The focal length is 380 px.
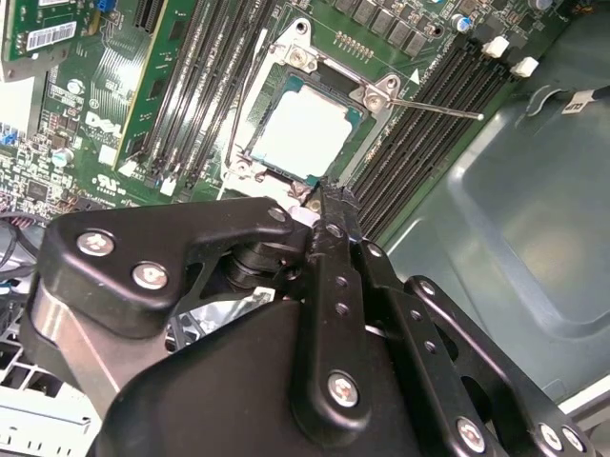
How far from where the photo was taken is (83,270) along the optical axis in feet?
0.207

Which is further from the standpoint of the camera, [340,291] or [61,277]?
[340,291]

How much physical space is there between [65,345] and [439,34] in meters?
0.205

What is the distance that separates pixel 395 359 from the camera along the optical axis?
0.275 ft

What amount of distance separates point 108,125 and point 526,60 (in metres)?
0.224

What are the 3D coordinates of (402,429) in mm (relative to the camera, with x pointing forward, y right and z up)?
(68, 18, -37)

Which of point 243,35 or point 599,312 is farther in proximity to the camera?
point 243,35

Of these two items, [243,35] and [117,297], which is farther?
[243,35]

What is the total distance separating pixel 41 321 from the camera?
7.0cm

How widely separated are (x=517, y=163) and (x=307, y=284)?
155 millimetres

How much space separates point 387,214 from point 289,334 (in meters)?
0.186

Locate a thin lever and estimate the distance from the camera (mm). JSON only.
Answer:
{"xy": [438, 109], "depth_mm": 213}

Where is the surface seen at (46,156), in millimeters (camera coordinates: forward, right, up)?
(223, -153, 42)

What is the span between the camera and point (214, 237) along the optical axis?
0.091m

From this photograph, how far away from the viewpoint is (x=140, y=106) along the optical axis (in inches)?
7.13

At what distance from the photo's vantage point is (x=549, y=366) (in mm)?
136

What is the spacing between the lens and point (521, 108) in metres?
0.204

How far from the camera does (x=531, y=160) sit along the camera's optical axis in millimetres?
186
